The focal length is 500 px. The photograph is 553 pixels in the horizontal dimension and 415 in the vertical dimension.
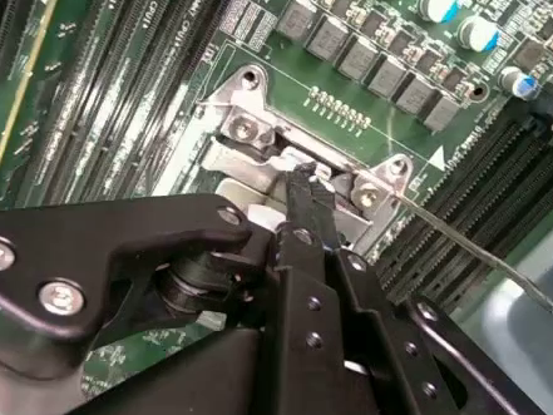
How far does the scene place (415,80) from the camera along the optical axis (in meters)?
0.145

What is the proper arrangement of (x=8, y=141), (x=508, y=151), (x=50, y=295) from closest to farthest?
(x=50, y=295), (x=8, y=141), (x=508, y=151)

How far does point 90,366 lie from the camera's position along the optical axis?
0.667 ft

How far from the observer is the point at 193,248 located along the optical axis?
0.347 ft

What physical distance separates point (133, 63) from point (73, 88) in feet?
0.065

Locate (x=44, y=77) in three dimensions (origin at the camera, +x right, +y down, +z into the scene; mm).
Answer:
(-60, -34, 127)

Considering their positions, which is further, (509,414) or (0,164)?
(0,164)

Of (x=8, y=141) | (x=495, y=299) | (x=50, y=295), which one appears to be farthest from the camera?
(x=495, y=299)

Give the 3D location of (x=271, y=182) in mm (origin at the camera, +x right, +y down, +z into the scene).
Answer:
(-2, -8, 159)

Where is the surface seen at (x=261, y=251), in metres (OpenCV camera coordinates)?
(-0.004, 0.011, 0.122)

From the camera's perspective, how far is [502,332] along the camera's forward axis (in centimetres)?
18.1

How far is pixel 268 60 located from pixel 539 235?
0.376 ft

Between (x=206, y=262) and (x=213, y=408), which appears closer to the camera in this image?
(x=213, y=408)

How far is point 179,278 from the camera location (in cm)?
11.0

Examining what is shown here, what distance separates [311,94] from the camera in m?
0.152

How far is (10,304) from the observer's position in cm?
6.4

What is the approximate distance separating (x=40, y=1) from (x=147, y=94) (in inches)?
1.46

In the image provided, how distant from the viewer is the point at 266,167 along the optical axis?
15.7cm

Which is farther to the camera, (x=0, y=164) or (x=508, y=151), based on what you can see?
(x=508, y=151)

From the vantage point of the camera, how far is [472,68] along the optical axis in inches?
5.92

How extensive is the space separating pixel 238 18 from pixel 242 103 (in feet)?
0.078

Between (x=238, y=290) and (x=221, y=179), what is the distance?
0.052 metres

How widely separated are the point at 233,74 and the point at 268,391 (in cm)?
10.2
